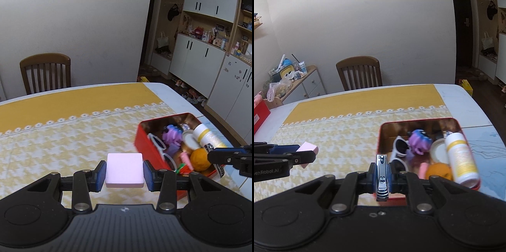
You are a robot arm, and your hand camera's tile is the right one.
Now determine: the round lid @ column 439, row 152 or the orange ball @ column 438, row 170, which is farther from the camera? Looks like the round lid.
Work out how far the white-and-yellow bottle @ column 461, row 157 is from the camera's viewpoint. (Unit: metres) Maybe 0.210m.
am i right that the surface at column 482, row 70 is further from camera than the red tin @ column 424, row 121 yep
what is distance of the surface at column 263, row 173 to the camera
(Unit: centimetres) About 10.2cm.
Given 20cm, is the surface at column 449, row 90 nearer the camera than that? nope
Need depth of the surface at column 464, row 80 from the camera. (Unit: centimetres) I'd say 144.5cm.
